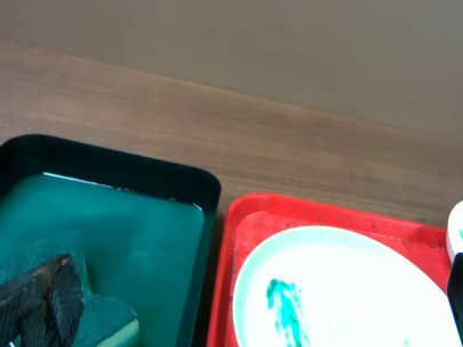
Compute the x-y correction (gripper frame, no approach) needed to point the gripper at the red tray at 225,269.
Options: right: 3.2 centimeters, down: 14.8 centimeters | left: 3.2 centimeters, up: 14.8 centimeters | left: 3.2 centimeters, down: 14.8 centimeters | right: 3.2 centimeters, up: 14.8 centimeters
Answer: left: 3.2 centimeters, down: 14.8 centimeters
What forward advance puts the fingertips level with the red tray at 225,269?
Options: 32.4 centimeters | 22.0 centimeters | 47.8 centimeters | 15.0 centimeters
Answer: 15.0 centimeters
